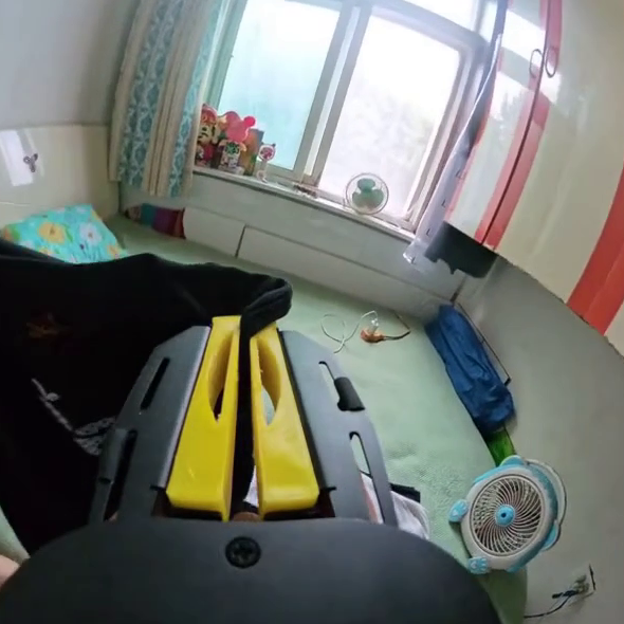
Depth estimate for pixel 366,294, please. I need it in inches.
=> It's roughly 66.0 in from the lens.
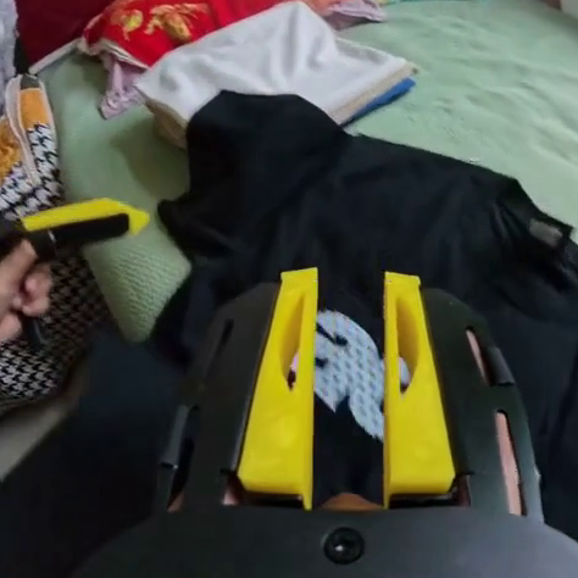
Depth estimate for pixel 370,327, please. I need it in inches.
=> It's roughly 11.9 in from the lens.
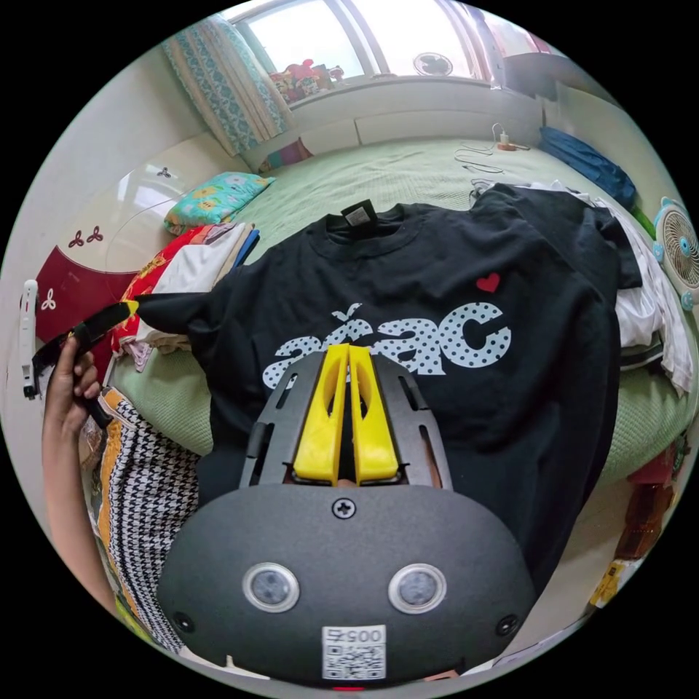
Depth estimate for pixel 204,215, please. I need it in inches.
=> It's roughly 22.3 in from the lens.
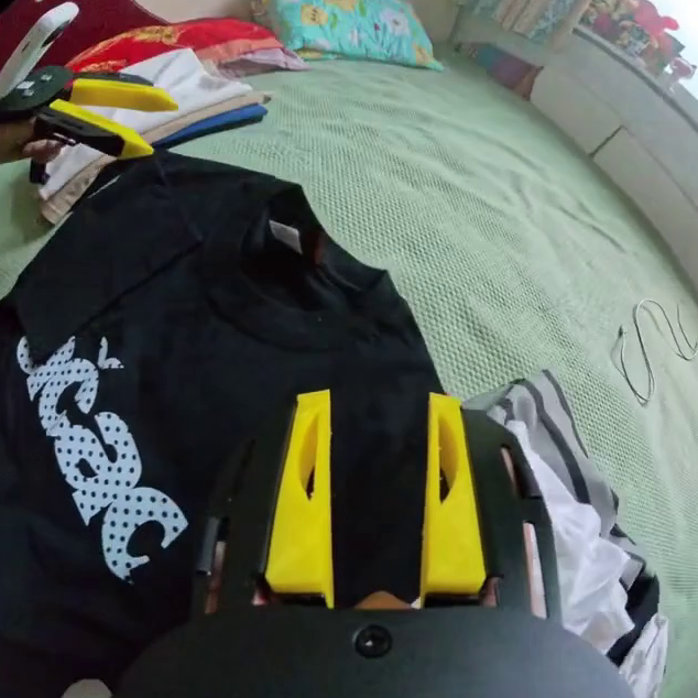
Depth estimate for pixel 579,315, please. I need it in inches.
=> It's roughly 13.7 in from the lens.
